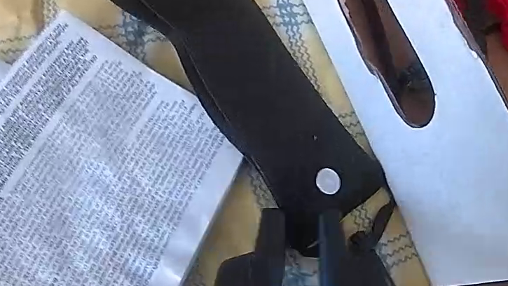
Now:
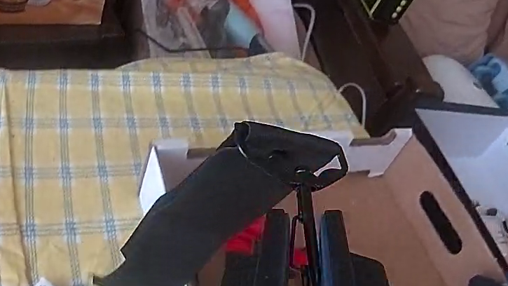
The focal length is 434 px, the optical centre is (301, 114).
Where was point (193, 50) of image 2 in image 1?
out of view
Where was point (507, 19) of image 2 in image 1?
out of view
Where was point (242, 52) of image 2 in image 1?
out of view
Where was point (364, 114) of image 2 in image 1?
out of view
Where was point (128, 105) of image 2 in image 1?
out of view
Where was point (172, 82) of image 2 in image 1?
out of view
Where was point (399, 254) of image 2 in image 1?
out of view
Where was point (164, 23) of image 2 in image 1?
out of view
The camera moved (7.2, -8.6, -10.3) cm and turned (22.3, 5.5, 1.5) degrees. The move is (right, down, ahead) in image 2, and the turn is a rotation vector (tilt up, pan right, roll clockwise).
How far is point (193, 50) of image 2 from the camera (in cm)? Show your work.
In image 1: out of view, so can't triangulate
Estimated depth ≈ 68.9 cm
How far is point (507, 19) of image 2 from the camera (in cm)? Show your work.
In image 1: out of view, so can't triangulate
Estimated depth ≈ 133.4 cm
